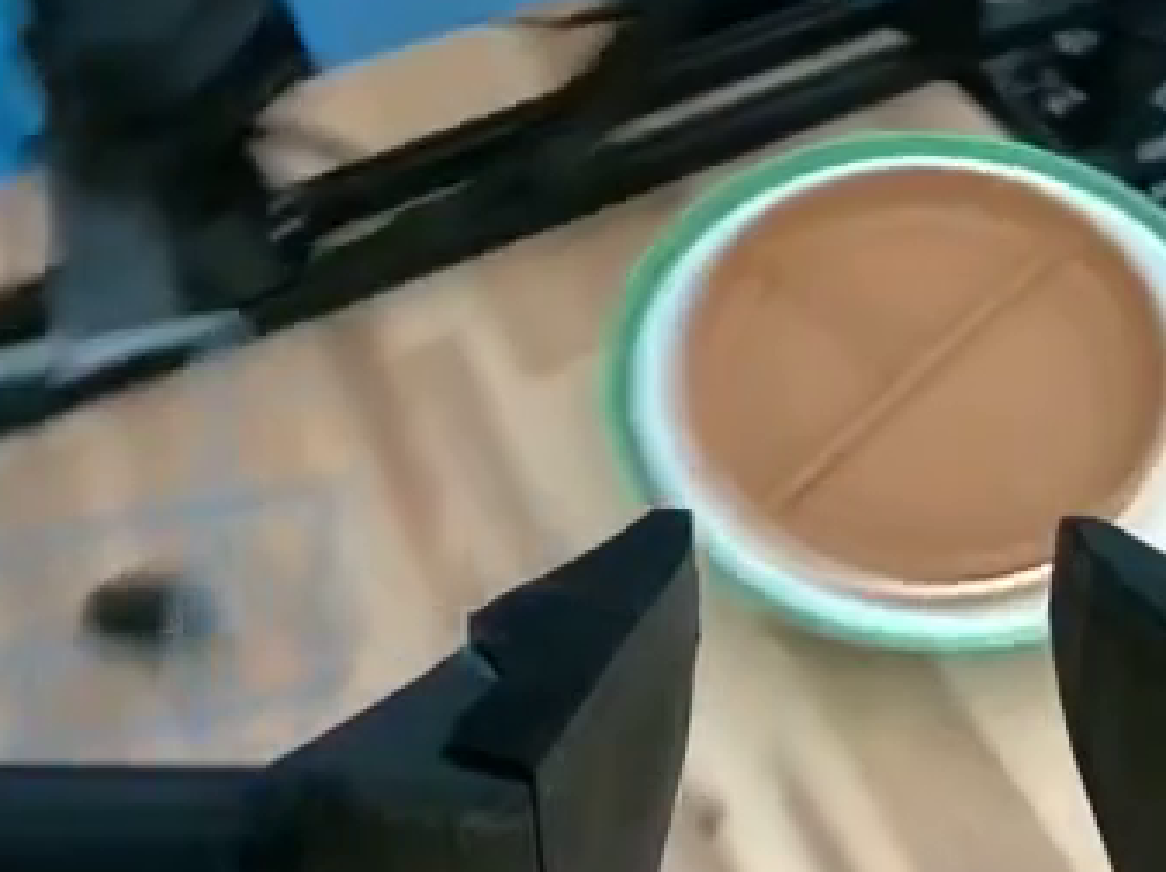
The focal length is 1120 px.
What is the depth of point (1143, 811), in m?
0.085
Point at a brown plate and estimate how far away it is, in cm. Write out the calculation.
Position in the image: (925, 330)
Endpoints: (708, 274), (1147, 470)
Apparent size = sqrt((1147 - 708)^2 + (470 - 274)^2) = 481 px
Real size ≈ 18.2 cm
Depth = focal length * real size / apparent size = 1120 * 18.2 / 481 = 42.4 cm
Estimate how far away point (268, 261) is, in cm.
48.4
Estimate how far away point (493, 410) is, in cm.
47.8
